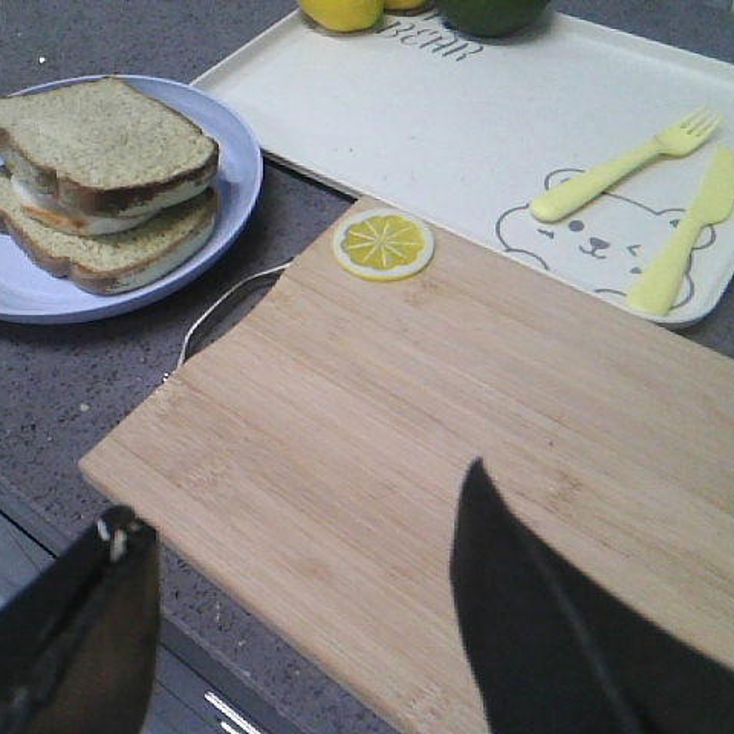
Q: If you covered the left half of this photo with your hand, would most of the sandwich still be visible?
A: no
Q: If the frame stays fixed, which way must the picture move to put the sandwich in the centre, right or left?
A: right
